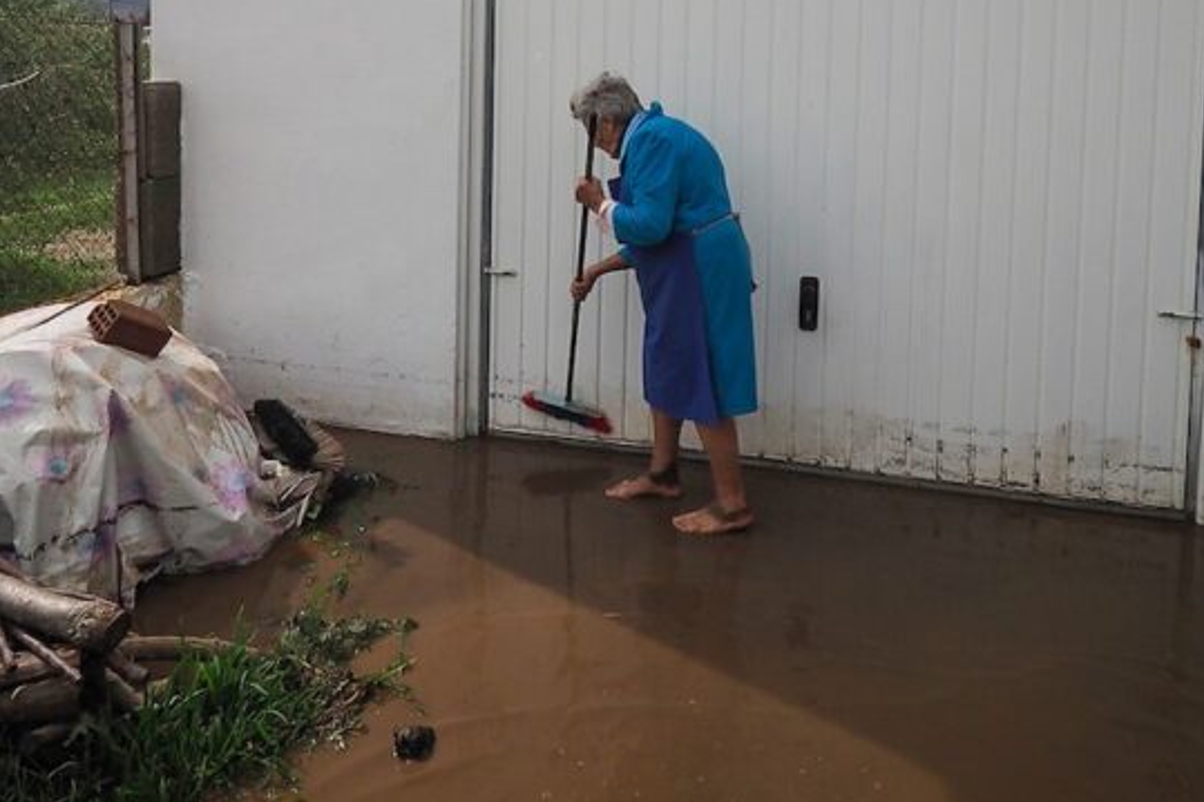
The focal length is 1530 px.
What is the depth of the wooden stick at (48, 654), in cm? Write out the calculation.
Endpoints: (7, 630), (80, 680)
Real size ≈ 21.6 cm
Apparent size = √((80 - 7)² + (680 - 630)²) = 88 px
Distance = focal length × real size / apparent size = 1530 × 21.6 / 88 = 375.5 cm
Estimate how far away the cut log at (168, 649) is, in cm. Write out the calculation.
Endpoints: (119, 646), (232, 646)
Real size ≈ 31.2 cm
Apparent size = 232 - 119 = 113 px
Distance = focal length × real size / apparent size = 1530 × 31.2 / 113 = 422.4 cm
